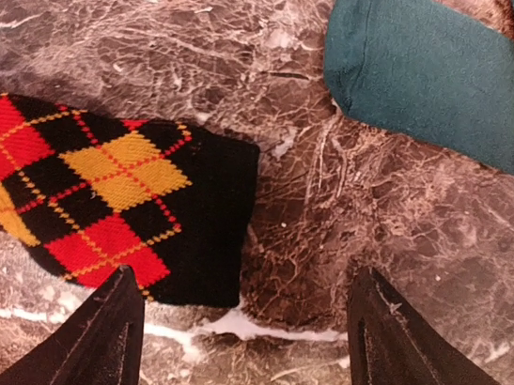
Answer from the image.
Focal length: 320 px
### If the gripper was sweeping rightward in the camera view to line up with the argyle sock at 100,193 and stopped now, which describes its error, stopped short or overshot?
overshot

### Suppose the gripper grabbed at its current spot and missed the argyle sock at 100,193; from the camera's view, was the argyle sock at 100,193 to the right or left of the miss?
left

